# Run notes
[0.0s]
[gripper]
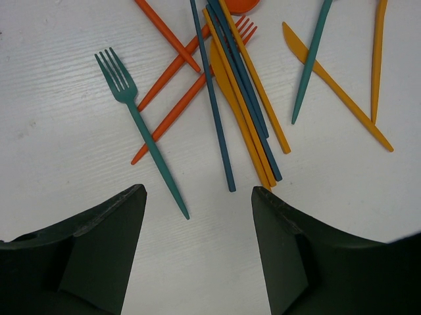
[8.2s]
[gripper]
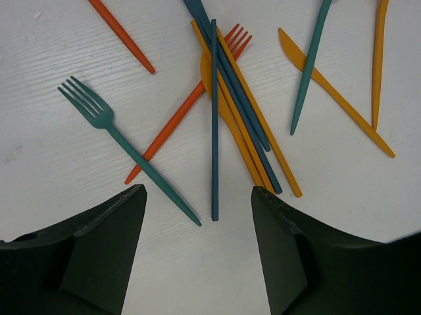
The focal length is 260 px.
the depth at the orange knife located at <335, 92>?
About 26.0 centimetres from the camera.
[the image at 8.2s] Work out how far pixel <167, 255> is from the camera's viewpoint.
Roughly 26.7 centimetres from the viewpoint.
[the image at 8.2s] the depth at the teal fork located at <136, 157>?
Its depth is about 23.7 centimetres.
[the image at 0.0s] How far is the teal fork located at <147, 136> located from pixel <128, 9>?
Somewhere around 11.8 centimetres.
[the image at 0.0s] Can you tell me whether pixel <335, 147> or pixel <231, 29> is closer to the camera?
That would be pixel <231, 29>.
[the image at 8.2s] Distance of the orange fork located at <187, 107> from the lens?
I'd say 23.6 centimetres.
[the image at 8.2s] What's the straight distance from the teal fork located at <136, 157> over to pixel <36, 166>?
Roughly 9.0 centimetres.
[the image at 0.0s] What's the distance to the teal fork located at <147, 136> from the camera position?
24.7 centimetres.
